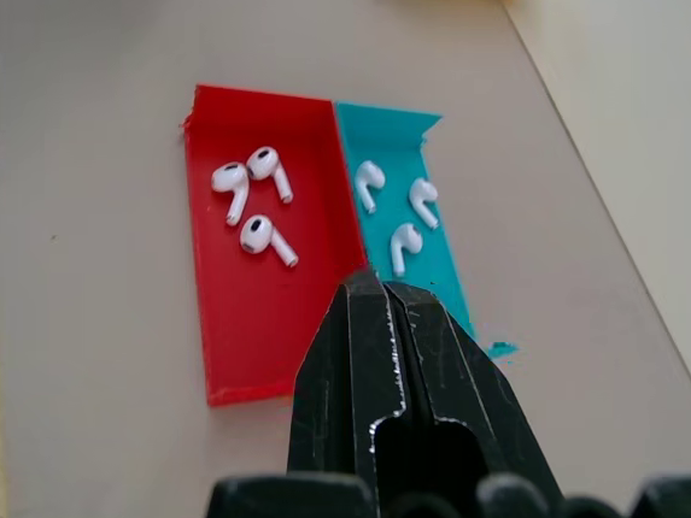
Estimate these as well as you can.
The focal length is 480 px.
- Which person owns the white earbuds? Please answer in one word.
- Unknown.
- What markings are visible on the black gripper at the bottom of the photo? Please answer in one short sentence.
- The black gripper has pale lines and scuff marks along its edges.
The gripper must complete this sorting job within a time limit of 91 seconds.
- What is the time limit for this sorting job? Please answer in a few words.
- 91 seconds.
- Taking depth into account, what's the distance between the earbuds @ (409, 237) and pixel (34, 331)? No need to be exact. Answer in a sentence.
- The distance separating the earbuds @ (409, 237) and pixel (34, 331) is roughly 19 cm.
- From where the camera stands, is the earbuds @ (409, 237) or pixel (475, 111) closer? Answer in a sentence.
- Weighing the earbuds @ (409, 237) against pixel (475, 111) for camera distance, the nearer is the earbuds @ (409, 237).
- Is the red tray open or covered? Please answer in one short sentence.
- The red tray is open at the top.
